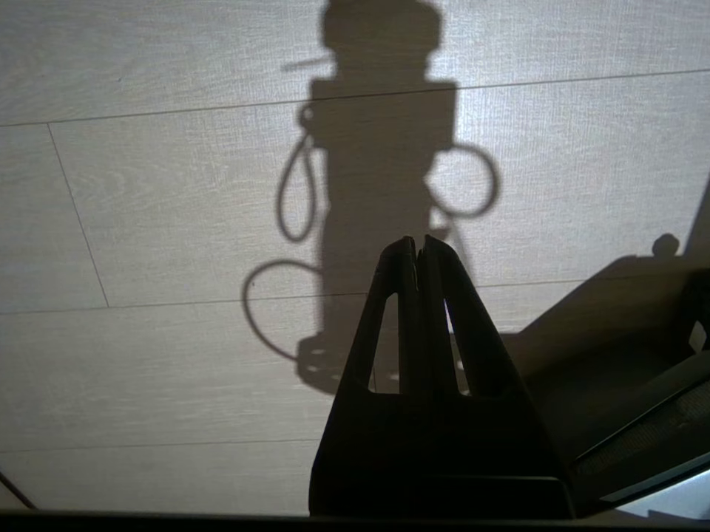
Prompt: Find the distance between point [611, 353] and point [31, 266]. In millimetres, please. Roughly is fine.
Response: ~622 mm

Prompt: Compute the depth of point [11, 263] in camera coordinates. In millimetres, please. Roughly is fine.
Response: ~527 mm

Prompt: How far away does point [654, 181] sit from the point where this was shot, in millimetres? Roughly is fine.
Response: ~445 mm

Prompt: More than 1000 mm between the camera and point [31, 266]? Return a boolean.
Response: false

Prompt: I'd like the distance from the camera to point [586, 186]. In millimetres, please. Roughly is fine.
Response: ~451 mm

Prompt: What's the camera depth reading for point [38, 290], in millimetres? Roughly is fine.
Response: ~538 mm

